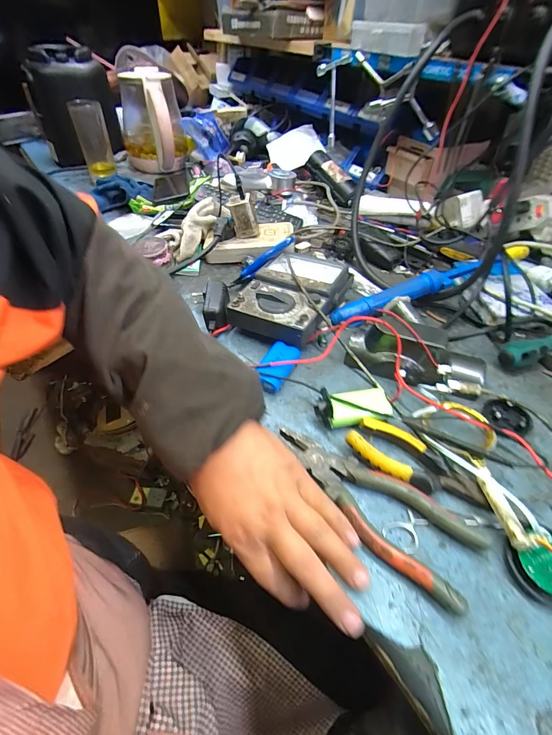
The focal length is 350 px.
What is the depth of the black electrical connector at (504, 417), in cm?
36.9
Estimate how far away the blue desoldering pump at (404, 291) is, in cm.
48.1
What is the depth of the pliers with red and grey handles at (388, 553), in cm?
30.2
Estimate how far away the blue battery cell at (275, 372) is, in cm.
40.4
